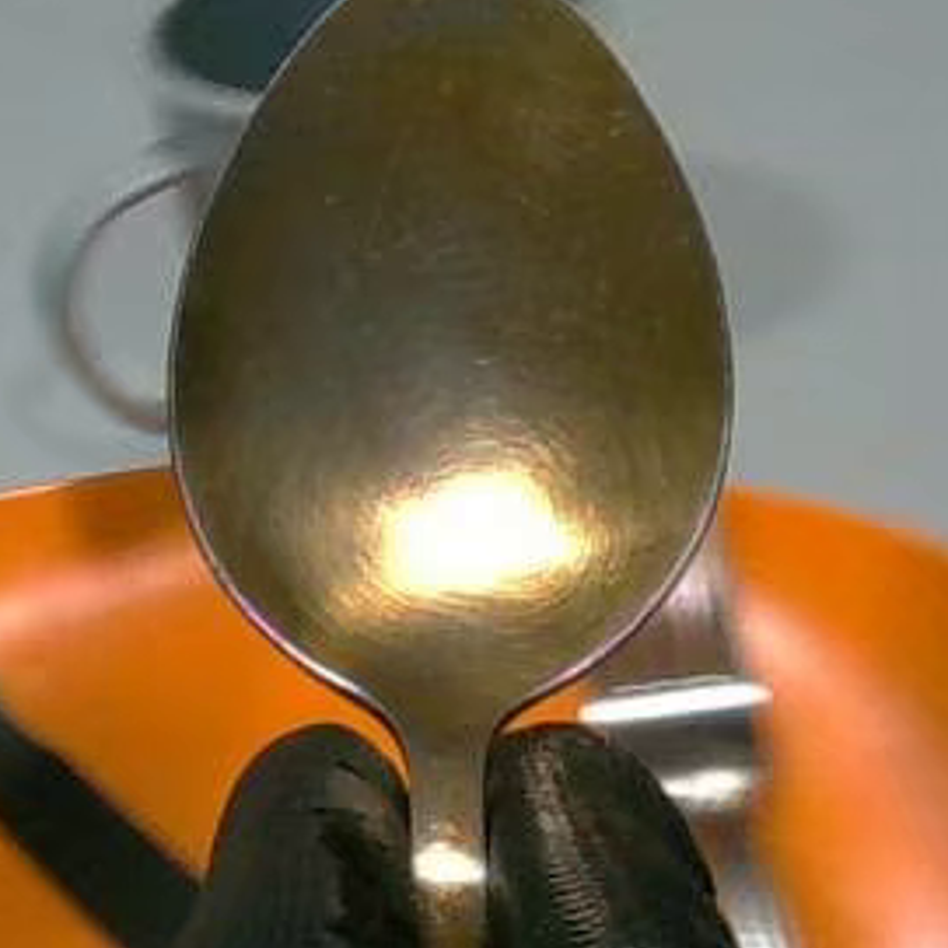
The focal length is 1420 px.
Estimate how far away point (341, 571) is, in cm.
11.4
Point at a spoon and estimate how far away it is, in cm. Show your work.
Pixel: (453, 344)
Edges: (173, 415), (655, 602)
Apparent size = sqrt((655 - 173)^2 + (602 - 415)^2) = 517 px
True size: about 4.2 cm
Distance = focal length * true size / apparent size = 1420 * 4.2 / 517 = 11.5 cm
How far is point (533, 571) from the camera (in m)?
0.113
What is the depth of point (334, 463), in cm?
11.5
